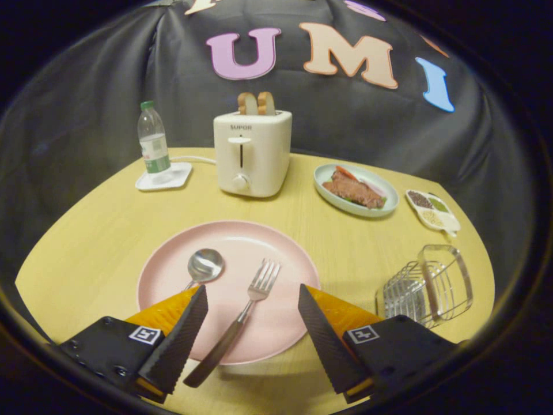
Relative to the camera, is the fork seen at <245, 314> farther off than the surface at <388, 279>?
No

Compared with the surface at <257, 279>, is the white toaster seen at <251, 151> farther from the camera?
Yes

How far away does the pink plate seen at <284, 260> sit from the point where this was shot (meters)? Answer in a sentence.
The pink plate seen at <284, 260> appears at a camera distance of 0.239 meters.

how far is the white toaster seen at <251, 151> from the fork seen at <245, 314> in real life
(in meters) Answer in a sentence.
Measured in 3D, the distance from the fork seen at <245, 314> to the white toaster seen at <251, 151> is 0.276 meters.

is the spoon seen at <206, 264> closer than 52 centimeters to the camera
Yes

